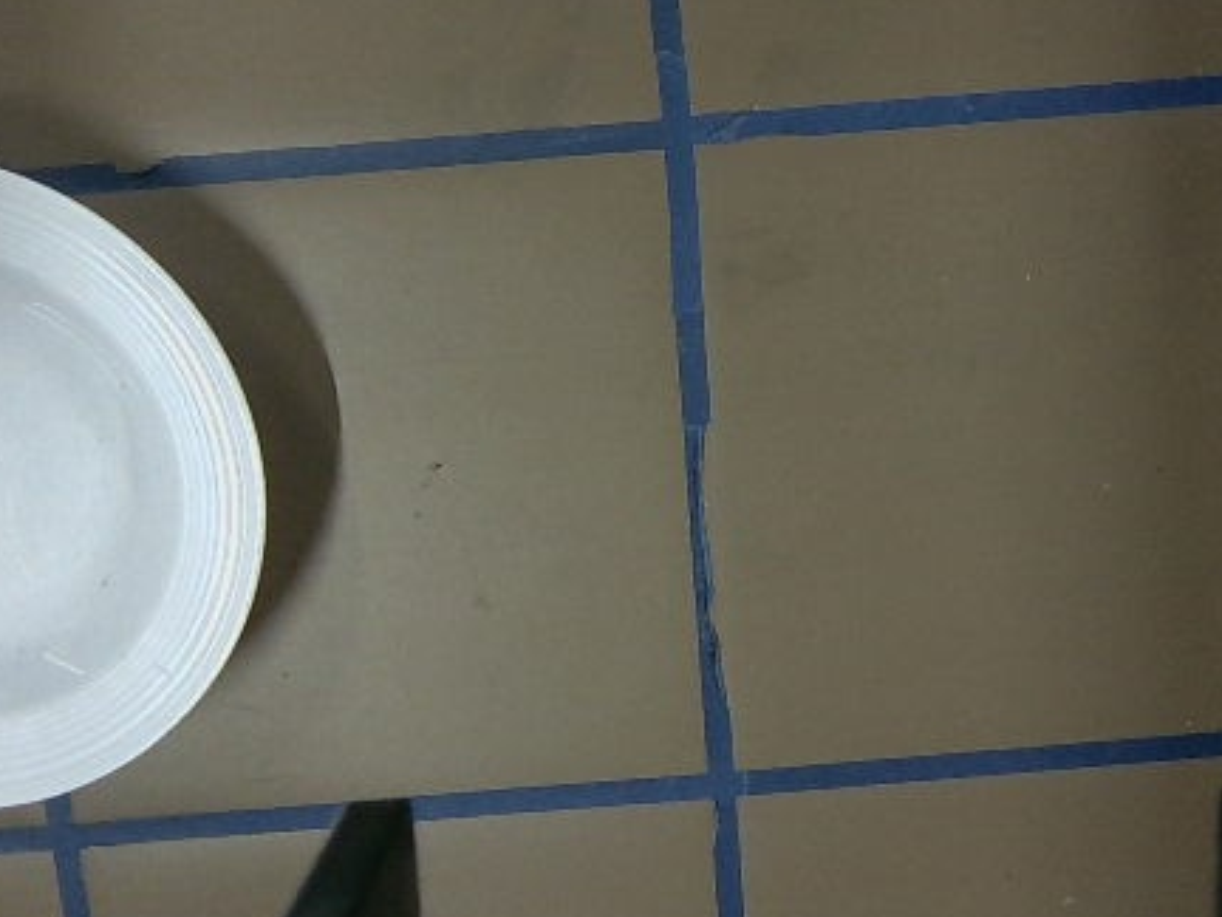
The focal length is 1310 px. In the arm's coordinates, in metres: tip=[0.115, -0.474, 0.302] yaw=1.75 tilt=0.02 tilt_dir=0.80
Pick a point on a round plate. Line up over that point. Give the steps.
Round plate: pixel (1, 479)
Where the gripper would land: (738, 419)
Gap right in the image ≈ -0.260 m
Gap up in the image ≈ -0.014 m
Image right, in the arm's axes = (cos(yaw), sin(yaw)) = (cos(1.75), sin(1.75)) = (-0.178, 0.984)
Image up, in the arm's axes = (-sin(yaw), cos(yaw)) = (-0.984, -0.178)
Move = gap right × image right + gap up × image up = -0.260 × (-0.178, 0.984) + (-0.014) × (-0.984, -0.178) = (0.060, -0.253) m
New position = tip + move = (0.115, -0.474) + (0.060, -0.253) = (0.175, -0.727) m
Distance to move = √(0.060² + (-0.253)²) = 0.260 m
Lined up before the move (within 0.02 m)? 0.260 ≥ 0.02, so no
